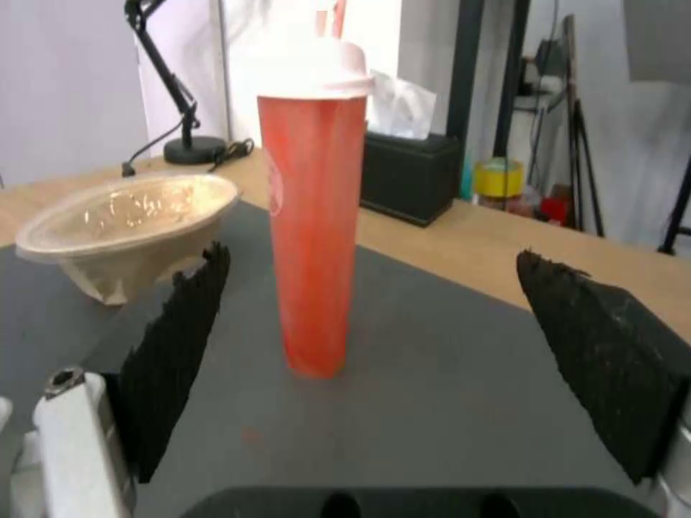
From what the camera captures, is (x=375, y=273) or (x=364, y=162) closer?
(x=375, y=273)

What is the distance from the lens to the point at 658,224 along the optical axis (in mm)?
2137

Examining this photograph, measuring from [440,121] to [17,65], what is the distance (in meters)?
1.098

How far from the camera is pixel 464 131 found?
77.3 cm

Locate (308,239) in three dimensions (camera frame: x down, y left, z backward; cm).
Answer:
(-1.0, 2.6, -24.6)

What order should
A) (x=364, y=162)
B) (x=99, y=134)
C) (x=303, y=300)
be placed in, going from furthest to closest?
(x=99, y=134) → (x=364, y=162) → (x=303, y=300)

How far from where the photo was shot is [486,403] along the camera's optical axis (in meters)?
0.282

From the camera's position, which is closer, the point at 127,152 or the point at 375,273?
the point at 375,273

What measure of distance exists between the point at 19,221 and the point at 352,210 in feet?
1.780

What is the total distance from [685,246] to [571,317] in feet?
9.126

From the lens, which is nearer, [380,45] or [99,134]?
[380,45]

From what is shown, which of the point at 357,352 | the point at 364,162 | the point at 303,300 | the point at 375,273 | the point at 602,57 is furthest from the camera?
the point at 602,57

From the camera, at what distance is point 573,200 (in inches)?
87.79

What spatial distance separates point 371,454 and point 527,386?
0.484 ft

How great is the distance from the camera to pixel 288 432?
0.844ft

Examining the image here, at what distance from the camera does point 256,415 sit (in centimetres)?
26.9

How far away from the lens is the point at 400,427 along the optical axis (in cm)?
26.2

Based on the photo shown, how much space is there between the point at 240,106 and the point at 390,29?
48.5 centimetres

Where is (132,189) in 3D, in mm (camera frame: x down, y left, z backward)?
(-65, 262, -427)

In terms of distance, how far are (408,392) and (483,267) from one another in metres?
0.225

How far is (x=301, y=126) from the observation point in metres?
0.215

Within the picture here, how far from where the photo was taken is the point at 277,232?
0.837 feet

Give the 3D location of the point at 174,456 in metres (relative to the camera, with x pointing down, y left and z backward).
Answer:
(0.102, 0.118, -0.240)
